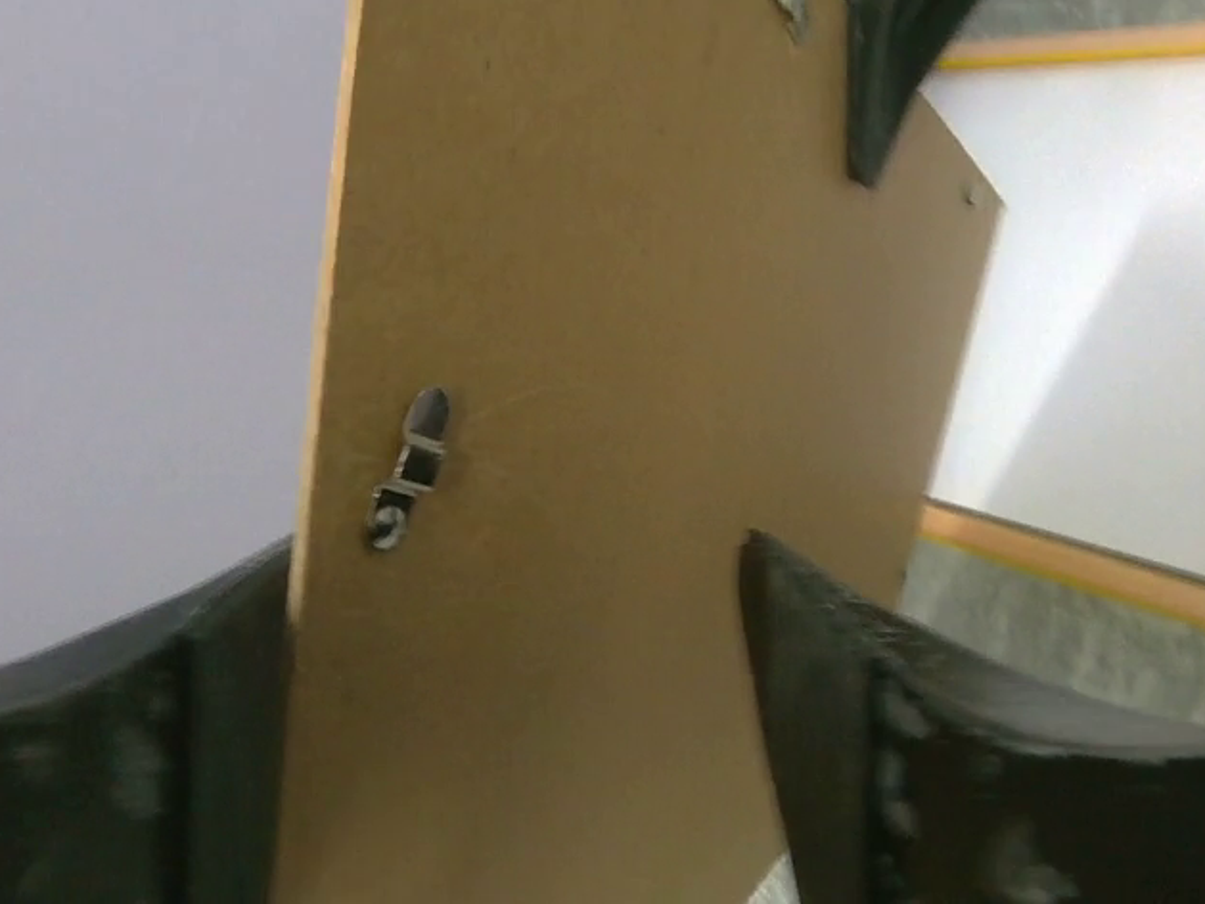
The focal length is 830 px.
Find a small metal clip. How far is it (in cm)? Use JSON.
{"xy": [420, 458], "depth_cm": 12.5}
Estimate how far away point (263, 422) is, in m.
0.658
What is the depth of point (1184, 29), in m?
0.496
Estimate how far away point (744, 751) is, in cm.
26.2
